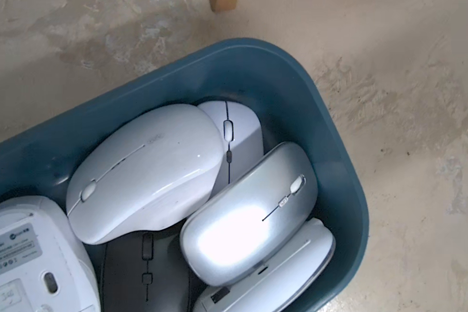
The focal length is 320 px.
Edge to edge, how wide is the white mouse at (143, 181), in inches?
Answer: 2.5 in
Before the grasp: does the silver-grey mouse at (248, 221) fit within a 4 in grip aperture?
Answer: yes
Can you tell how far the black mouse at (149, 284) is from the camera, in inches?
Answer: 8.2 in
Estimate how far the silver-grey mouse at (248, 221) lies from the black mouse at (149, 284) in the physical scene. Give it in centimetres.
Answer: 7.5 cm
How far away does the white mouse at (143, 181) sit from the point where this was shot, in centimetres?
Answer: 19.1 cm
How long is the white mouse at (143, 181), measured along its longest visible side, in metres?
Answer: 0.104 m
